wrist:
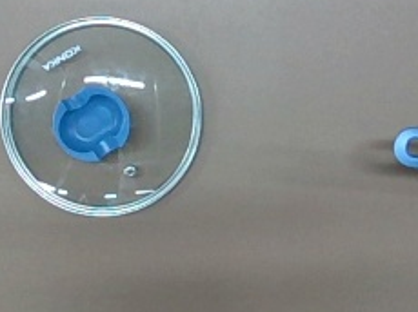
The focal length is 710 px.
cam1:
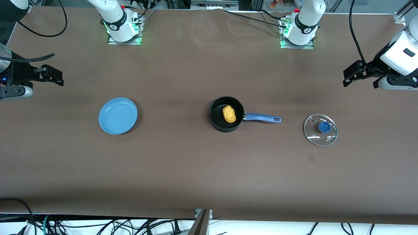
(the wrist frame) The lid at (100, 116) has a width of 170 mm.
